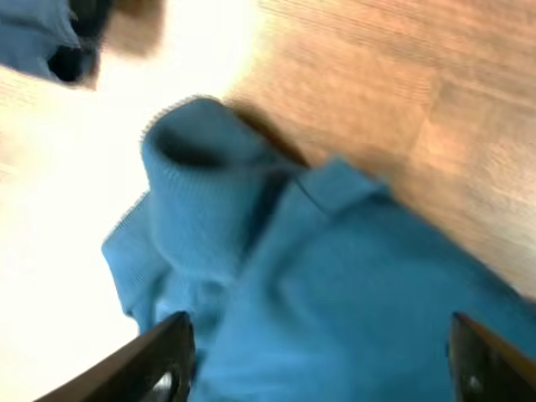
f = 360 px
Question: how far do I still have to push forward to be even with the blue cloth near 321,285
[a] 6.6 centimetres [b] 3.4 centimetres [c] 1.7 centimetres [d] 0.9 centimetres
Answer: [a]

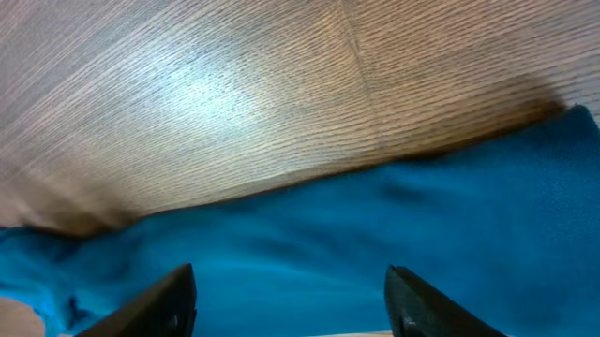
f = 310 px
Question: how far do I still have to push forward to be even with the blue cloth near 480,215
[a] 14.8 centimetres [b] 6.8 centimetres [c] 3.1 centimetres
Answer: [b]

